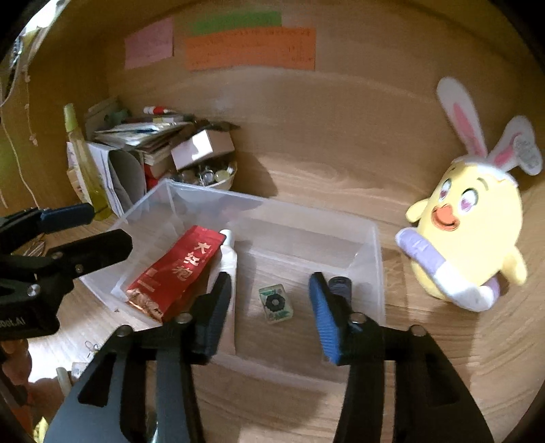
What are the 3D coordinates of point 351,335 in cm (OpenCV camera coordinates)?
(3.1, 4.1, 6.7)

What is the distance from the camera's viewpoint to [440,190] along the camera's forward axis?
193mm

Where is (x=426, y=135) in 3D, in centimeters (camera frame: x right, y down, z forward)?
(21.8, -12.5, 20.9)

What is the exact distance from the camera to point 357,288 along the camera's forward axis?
0.193 m

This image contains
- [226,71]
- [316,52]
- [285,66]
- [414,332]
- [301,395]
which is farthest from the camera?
[226,71]

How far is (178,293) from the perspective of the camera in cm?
18.5

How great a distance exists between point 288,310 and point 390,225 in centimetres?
23.8

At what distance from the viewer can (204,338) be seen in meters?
0.067

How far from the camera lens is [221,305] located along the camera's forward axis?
95mm

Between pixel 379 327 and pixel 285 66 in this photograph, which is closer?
pixel 379 327

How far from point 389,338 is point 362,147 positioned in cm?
26.4

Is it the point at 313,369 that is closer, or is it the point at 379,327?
the point at 379,327

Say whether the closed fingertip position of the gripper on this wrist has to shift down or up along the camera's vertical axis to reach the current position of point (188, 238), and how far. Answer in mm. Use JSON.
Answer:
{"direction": "up", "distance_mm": 22}

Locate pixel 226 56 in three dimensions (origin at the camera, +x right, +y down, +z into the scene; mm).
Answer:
(-62, -253, 233)

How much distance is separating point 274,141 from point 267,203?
5.34 inches

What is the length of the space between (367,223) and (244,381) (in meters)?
0.192

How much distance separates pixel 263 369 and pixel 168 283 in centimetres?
12.5

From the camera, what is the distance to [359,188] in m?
0.301

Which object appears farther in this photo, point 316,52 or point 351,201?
point 351,201

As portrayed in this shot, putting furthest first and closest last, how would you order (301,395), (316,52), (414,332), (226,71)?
(226,71) → (316,52) → (301,395) → (414,332)

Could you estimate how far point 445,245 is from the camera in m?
0.160

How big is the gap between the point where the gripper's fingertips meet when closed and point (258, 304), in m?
0.093

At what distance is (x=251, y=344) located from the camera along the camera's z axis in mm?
177

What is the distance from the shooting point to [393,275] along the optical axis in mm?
238

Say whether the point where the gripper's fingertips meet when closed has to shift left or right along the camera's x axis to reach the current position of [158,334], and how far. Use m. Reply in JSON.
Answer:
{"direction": "left", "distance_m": 0.045}

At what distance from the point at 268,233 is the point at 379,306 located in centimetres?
15.1

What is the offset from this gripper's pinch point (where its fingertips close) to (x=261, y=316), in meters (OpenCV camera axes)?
(-0.009, 0.054, 0.070)
